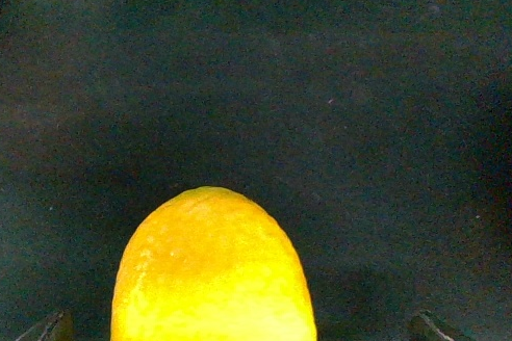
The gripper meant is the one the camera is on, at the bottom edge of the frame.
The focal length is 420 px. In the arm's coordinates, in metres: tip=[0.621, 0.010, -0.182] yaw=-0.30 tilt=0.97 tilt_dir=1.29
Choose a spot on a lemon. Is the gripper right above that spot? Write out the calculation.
Lemon: pixel (213, 337)
Where the gripper would land: (235, 325)
Gap right in the image ≈ -0.006 m
Gap up in the image ≈ -0.006 m
Image right, in the arm's axes = (cos(yaw), sin(yaw)) = (cos(-0.30), sin(-0.30)) = (0.955, -0.296)
Image up, in the arm's axes = (-sin(yaw), cos(yaw)) = (0.296, 0.955)
Move = gap right * image right + gap up * image up = -0.006 * (0.955, -0.296) + (-0.006) * (0.296, 0.955) = (-0.008, -0.004) m
Goal = tip + move = (0.621, 0.010) + (-0.008, -0.004) = (0.613, 0.006) m
Distance to move = sqrt((-0.008)^2 + (-0.004)^2) = 0.009 m
Lined up (within 0.02 m)? 0.009 < 0.02, so yes
